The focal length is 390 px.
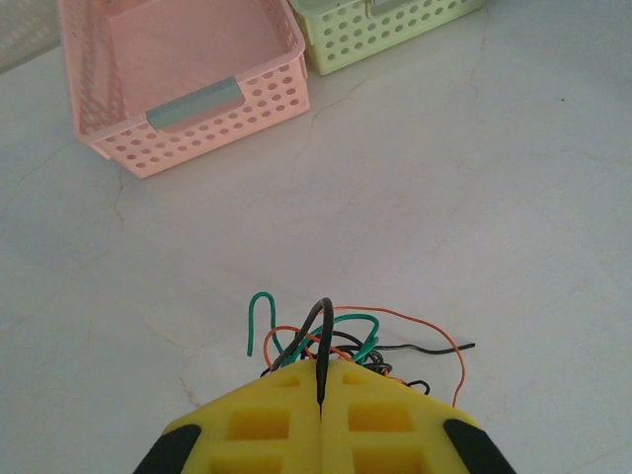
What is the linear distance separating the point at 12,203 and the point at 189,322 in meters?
0.258

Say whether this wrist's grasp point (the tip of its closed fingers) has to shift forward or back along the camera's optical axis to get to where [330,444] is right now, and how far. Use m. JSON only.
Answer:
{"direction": "back", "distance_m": 0.034}

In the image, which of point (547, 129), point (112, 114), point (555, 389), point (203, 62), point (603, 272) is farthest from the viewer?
point (203, 62)

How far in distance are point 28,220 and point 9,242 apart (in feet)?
0.091

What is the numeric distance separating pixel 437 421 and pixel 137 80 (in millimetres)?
492

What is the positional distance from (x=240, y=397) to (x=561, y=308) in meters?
0.292

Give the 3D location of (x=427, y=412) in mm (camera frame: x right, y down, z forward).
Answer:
(19, 31, 67)

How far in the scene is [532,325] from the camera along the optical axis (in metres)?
0.286

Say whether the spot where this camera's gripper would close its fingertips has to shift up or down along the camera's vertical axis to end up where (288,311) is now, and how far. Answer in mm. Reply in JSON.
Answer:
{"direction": "down", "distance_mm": 27}

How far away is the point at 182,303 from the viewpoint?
340 millimetres

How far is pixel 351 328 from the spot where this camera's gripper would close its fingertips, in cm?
21.8

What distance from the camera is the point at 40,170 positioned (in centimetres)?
42.6

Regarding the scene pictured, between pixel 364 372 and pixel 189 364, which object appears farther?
pixel 189 364

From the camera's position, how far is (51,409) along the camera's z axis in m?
0.323

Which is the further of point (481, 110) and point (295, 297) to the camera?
point (481, 110)

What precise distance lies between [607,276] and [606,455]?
0.123 metres

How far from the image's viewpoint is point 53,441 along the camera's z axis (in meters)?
0.313

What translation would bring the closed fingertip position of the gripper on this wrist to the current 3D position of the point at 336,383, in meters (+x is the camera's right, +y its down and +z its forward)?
(0.002, -0.005, -0.015)

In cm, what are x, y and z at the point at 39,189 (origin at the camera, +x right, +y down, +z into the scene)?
(-29.9, -5.1, 41.6)

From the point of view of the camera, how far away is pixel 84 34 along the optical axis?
411 millimetres

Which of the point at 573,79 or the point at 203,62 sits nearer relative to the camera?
the point at 573,79

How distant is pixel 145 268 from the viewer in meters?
0.359

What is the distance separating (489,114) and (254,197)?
0.233m

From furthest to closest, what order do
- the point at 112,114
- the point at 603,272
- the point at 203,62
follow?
the point at 203,62 > the point at 112,114 > the point at 603,272

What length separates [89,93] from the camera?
366mm

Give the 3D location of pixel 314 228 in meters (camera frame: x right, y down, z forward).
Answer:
(-0.002, -0.007, 0.345)

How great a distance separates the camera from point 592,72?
14.02 inches
